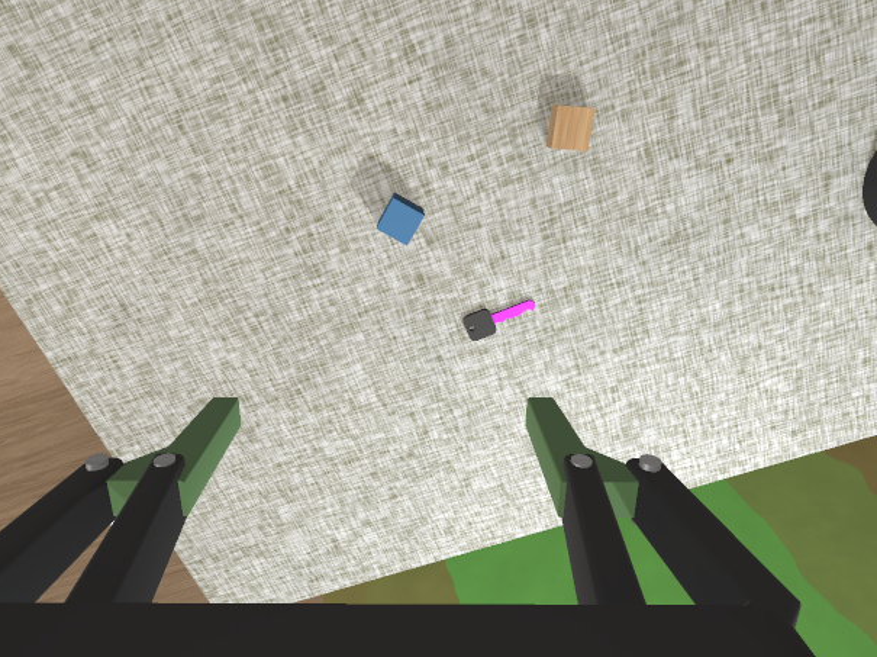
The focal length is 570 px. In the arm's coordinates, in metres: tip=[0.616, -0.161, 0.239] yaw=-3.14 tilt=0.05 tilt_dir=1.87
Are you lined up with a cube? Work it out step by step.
Cube: pixel (400, 219)
Spot straight below the gripper: (397, 225)
Error right in the image ≈ 0.002 m
Error up in the image ≈ 0.004 m
Image right, in the arm's axes = (cos(yaw), sin(yaw)) = (cos(-3.14), sin(-3.14)) = (-1.000, -0.002)
Image up, in the arm's axes = (-sin(yaw), cos(yaw)) = (0.002, -1.000)
Move = error right × image right + error up × image up = 0.002 × (-1.000, -0.002) + 0.004 × (0.002, -1.000) = (-0.002, -0.004) m
Target = tip + move = (0.616, -0.161) + (-0.002, -0.004) = (0.614, -0.165) m
Distance to move = √((-0.002)² + (-0.004)²) = 0.004 m
Lined up (within 0.02 m)? 0.004 < 0.02, so yes
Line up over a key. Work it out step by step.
Key: pixel (489, 319)
Spot straight below the gripper: (397, 225)
Error right in the image ≈ 0.068 m
Error up in the image ≈ -0.077 m
Image right, in the arm's axes = (cos(yaw), sin(yaw)) = (cos(-3.14), sin(-3.14)) = (-1.000, -0.002)
Image up, in the arm's axes = (-sin(yaw), cos(yaw)) = (0.002, -1.000)
Move = error right × image right + error up × image up = 0.068 × (-1.000, -0.002) + (-0.077) × (0.002, -1.000) = (-0.068, 0.077) m
Target = tip + move = (0.616, -0.161) + (-0.068, 0.077) = (0.548, -0.084) m
Distance to move = √((-0.068)² + 0.077²) = 0.103 m
Lined up before the move (within 0.02 m)? 0.103 ≥ 0.02, so no
